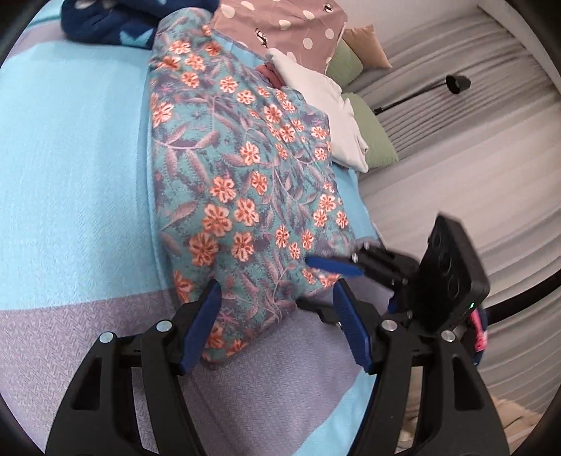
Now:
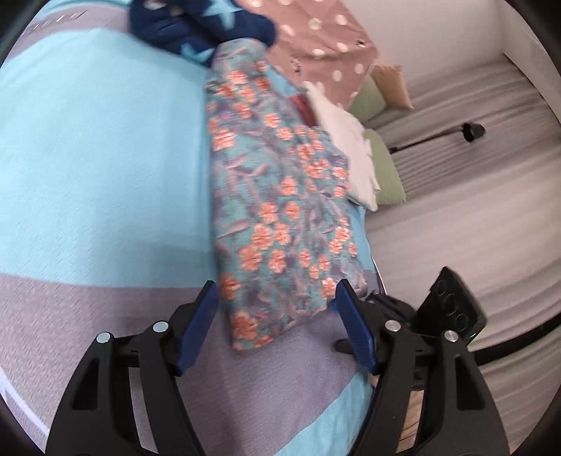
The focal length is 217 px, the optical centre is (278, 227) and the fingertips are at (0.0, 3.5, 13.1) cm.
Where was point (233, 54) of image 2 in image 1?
[173, 25]
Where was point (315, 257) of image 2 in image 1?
[295, 234]
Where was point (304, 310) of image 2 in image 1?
[285, 300]
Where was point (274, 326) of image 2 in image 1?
[245, 326]
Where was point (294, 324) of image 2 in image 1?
[274, 320]
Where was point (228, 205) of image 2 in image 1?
[169, 188]
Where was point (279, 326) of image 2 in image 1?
[252, 326]
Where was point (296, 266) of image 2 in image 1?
[270, 248]
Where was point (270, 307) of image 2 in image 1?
[238, 304]
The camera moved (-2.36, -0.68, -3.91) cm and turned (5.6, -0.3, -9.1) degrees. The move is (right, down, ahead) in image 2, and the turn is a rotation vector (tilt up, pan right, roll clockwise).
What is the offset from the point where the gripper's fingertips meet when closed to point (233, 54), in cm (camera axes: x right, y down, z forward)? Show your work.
Match in image 1: (173, 25)
Lens distortion: too large to triangulate
Depth: about 18.9 cm
Right of the camera: about -5.3 cm
Down from the camera: about -20.3 cm
Offset = (right, down, depth) - fingertips = (-5.3, -20.3, 18.9) - (0.0, 3.5, 13.1) = (-5.3, -23.8, 5.8) cm
If I closed now, would that point be between the fingertips? no
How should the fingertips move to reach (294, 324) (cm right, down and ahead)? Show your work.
Match in image 1: (274, 320)
Lens distortion: too large to triangulate
Depth: about 19.8 cm
Right of the camera: about 1.6 cm
Down from the camera: about 9.6 cm
Offset = (right, down, depth) - fingertips = (1.6, 9.6, 19.8) - (0.0, 3.5, 13.1) = (1.6, 6.1, 6.7) cm
If I closed now, would that point be between the fingertips? no
